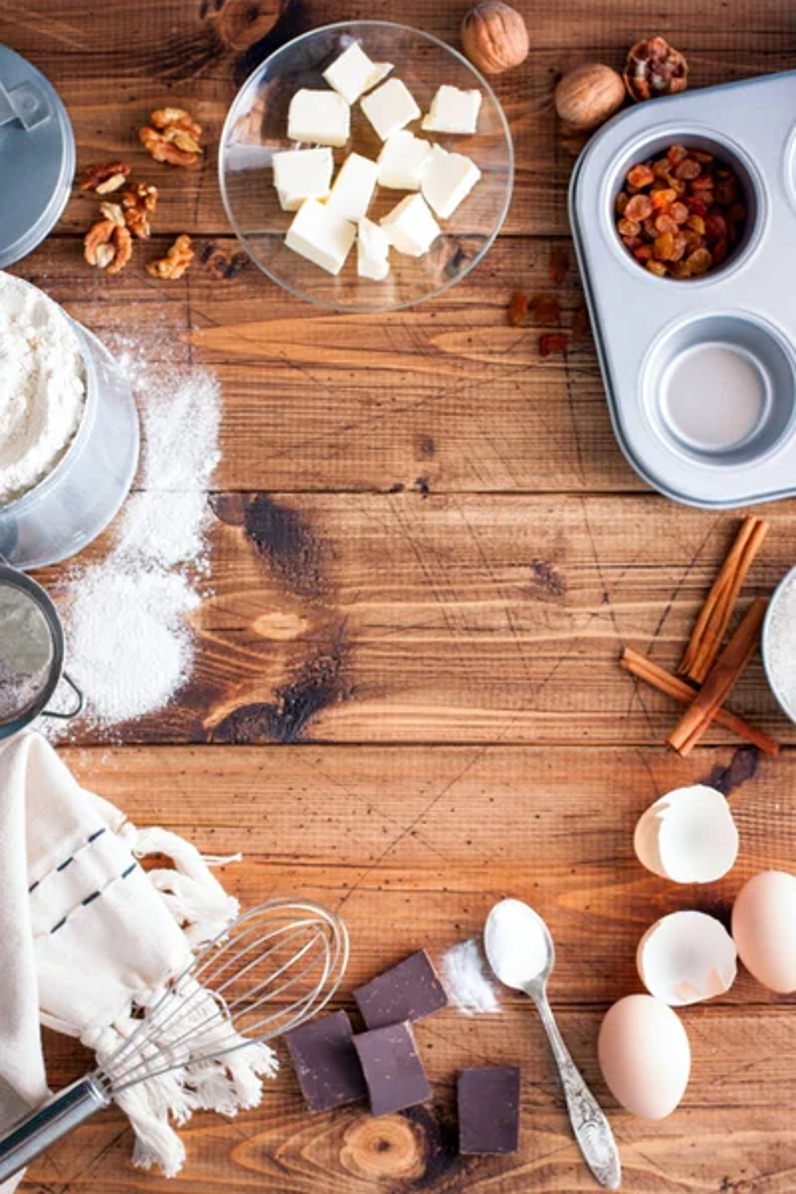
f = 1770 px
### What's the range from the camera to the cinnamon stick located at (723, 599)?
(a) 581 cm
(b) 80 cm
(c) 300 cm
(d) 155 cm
(b) 80 cm

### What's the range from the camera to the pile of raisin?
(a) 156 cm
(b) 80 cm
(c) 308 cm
(b) 80 cm

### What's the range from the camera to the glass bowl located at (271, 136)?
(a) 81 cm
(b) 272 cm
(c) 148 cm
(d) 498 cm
(a) 81 cm

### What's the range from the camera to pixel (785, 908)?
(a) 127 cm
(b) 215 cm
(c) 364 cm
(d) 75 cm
(d) 75 cm

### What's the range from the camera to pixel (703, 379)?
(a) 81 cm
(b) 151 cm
(a) 81 cm

